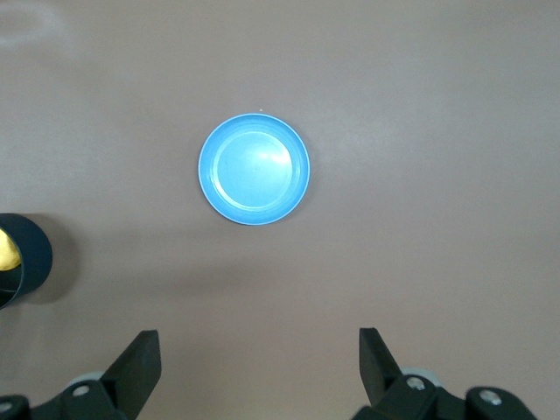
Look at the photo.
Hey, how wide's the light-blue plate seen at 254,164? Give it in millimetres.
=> 195
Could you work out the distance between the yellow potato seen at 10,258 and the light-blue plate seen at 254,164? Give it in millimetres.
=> 463
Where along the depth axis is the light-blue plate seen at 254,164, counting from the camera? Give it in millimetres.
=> 617
